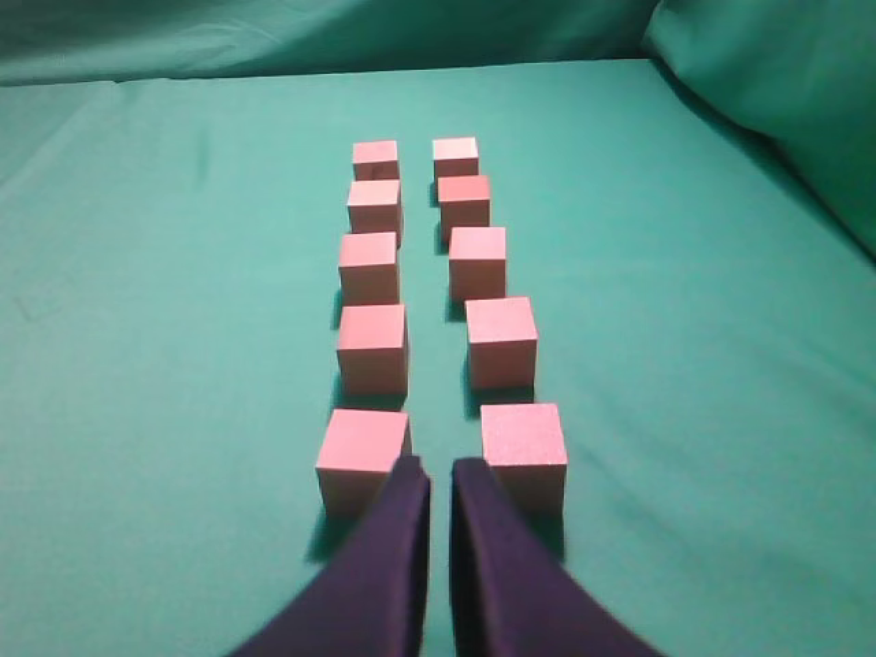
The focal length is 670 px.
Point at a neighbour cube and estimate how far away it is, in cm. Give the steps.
Location: (372, 342)
Endpoints: (372, 305), (372, 393)
Size in the image = 393 - 305 = 88 px
Actual size ≈ 4.1 cm
Distance = focal length × actual size / size in the image = 670 × 4.1 / 88 = 31.2 cm
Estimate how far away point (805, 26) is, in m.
0.419
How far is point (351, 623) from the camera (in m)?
0.070
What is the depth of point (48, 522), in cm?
26.0
